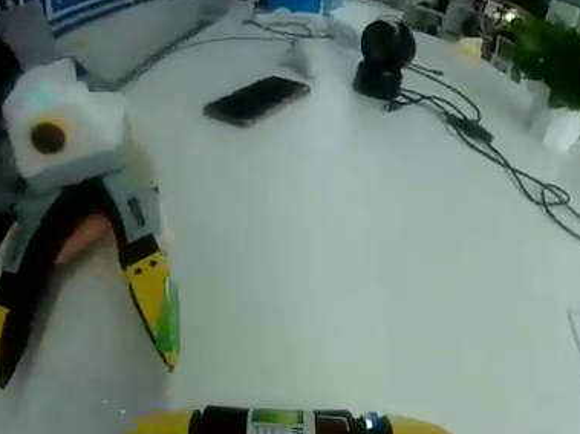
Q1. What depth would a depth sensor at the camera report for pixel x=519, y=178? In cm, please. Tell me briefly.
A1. Roughly 39.9cm from the viewpoint.

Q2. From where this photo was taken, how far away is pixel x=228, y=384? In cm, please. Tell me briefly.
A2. Estimated at 16.9cm.

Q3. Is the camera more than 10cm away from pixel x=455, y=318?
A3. Yes

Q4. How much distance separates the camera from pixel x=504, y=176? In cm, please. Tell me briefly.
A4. It's 39.8cm away.

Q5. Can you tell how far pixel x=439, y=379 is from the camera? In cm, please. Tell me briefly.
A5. Approximately 18.0cm.

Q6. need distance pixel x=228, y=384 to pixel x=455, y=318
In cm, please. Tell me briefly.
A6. Roughly 17.3cm.

